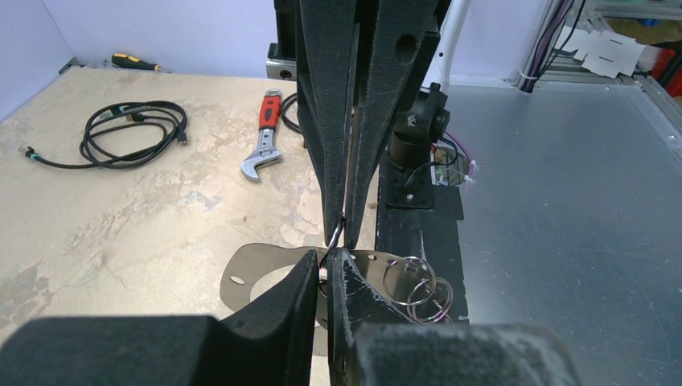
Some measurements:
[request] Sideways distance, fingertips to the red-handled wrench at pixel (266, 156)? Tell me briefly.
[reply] 12.1 cm left, approximately.
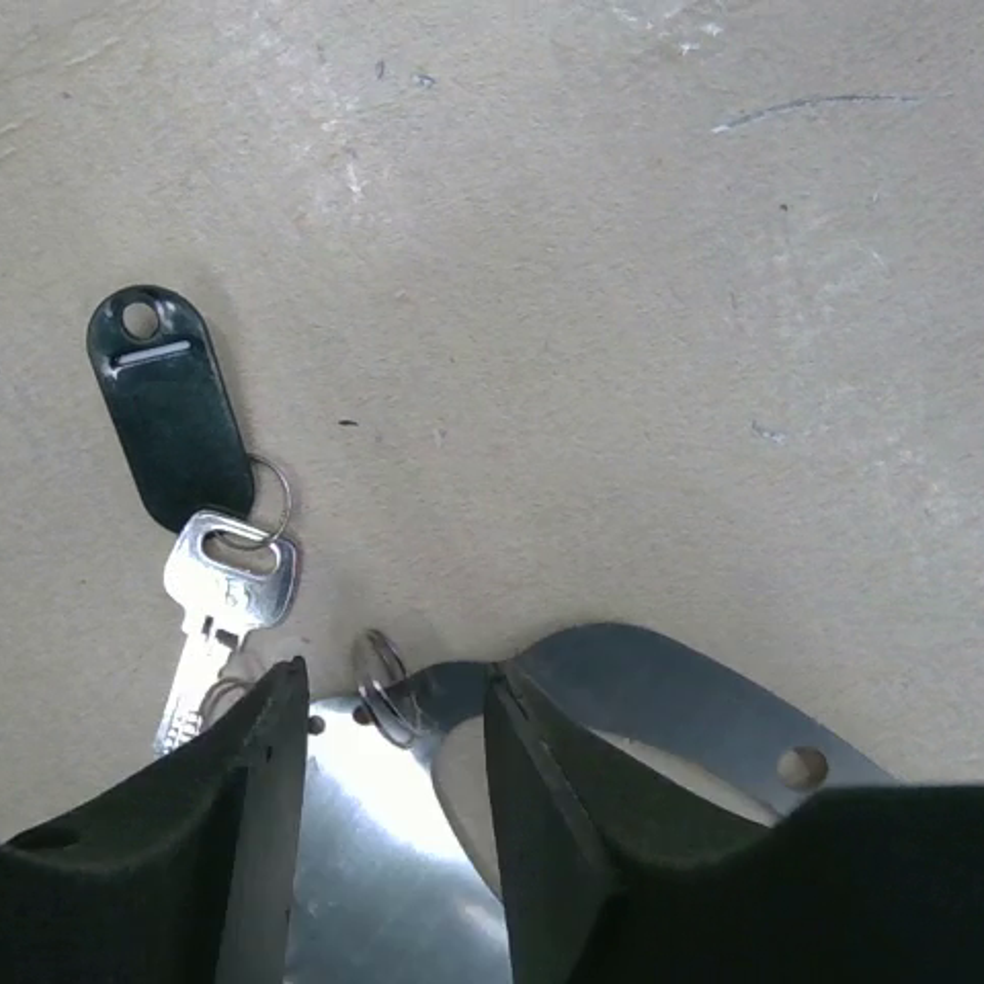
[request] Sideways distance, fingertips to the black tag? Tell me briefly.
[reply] 4.2 cm left, approximately.
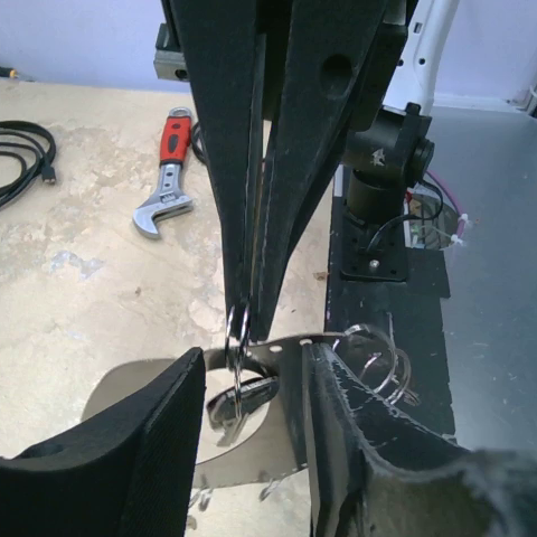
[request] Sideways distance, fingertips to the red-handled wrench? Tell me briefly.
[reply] 12.6 cm left, approximately.
